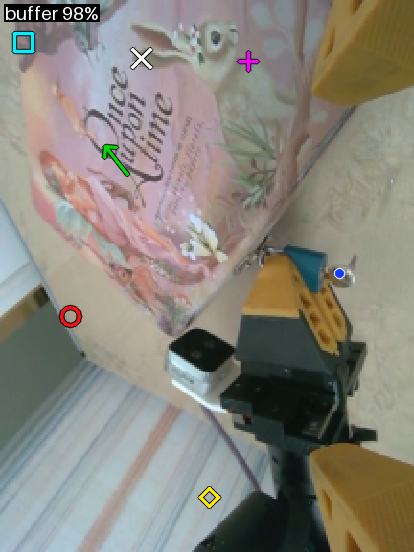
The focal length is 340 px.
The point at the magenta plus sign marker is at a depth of 13.7 centimetres.
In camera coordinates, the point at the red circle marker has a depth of 69.0 centimetres.
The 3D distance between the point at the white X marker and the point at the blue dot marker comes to 15.8 centimetres.
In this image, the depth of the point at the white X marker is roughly 16.0 centimetres.
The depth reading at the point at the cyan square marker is 19.0 centimetres.
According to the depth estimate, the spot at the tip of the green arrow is 20.7 centimetres from the camera.
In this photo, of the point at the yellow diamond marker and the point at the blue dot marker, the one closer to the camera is the point at the blue dot marker.
